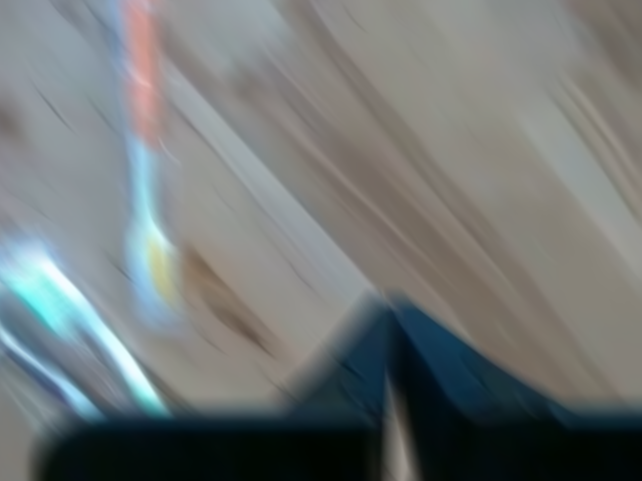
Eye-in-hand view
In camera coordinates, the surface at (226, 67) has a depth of 168 mm.
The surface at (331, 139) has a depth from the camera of 170 mm.
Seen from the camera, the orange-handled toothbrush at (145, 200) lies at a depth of 174 mm.
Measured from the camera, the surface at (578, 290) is 174 mm away.
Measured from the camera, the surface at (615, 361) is 177 mm away.
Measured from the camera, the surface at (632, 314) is 174 mm away.
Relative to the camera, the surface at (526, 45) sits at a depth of 164 mm.
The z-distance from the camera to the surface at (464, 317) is 176 mm.
